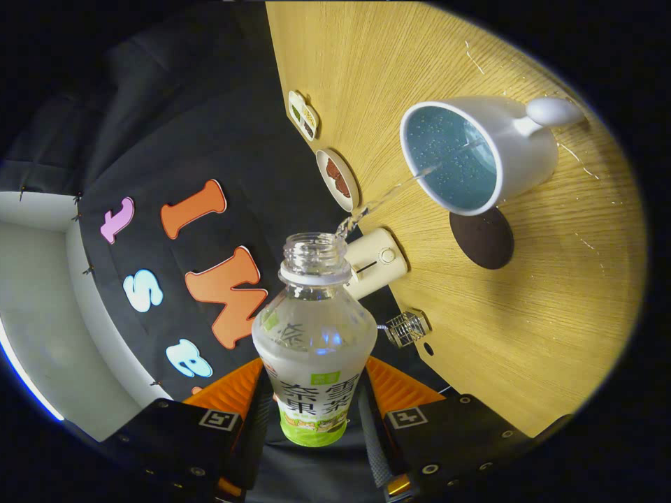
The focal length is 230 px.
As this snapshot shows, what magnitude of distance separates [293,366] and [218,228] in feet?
2.606

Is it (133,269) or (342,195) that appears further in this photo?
(133,269)

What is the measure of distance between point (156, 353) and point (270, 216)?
939 mm

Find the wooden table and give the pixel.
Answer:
(532, 314)

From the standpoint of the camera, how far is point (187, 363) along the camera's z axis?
0.744m

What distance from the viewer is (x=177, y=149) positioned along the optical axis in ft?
2.424

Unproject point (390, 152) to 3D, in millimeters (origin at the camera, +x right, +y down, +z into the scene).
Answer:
(85, -170, 310)

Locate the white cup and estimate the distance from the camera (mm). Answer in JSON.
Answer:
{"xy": [476, 154], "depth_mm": 143}

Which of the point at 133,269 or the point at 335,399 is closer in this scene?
the point at 335,399

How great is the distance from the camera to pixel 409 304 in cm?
58.0

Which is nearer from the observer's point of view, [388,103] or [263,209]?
[388,103]

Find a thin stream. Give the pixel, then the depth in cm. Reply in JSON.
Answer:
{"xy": [392, 192], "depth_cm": 38.1}

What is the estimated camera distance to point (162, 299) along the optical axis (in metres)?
0.736

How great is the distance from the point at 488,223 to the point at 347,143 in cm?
32.5

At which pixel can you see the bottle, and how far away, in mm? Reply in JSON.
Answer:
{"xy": [314, 334], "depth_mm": 89}

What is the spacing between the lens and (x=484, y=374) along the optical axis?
1.031ft

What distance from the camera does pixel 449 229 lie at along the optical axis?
29.5 cm

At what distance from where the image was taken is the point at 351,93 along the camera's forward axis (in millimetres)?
272

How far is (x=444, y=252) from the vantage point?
329 mm

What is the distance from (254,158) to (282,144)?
12.4cm

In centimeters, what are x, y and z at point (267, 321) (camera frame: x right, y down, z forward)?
(-3.1, 3.7, 9.7)
